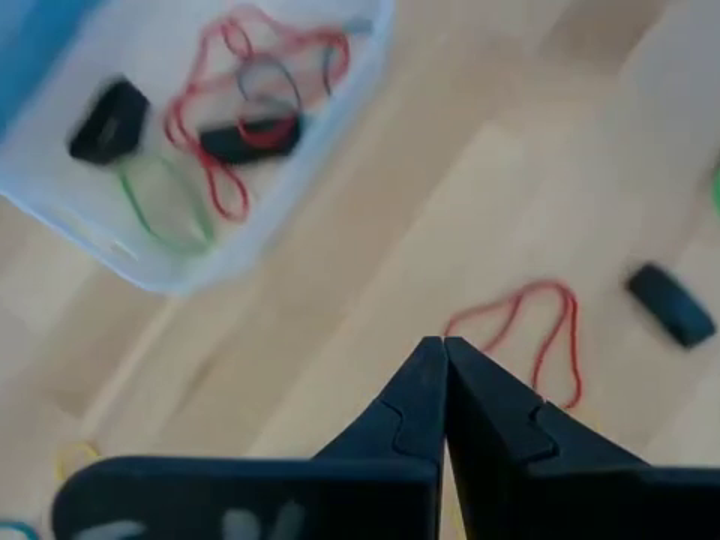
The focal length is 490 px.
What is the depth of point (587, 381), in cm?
28.4
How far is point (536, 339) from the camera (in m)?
0.28
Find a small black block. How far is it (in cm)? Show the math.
Location: (686, 321)
Opposite edges: (638, 270), (704, 340)
Apparent size = √((704 - 638)² + (340 - 270)²) = 96 px
Real size ≈ 5.1 cm
Distance from the camera = focal length × real size / apparent size = 490 × 5.1 / 96 = 26.0 cm
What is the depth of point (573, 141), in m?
0.29
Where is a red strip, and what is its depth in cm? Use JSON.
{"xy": [513, 300], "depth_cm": 28.7}
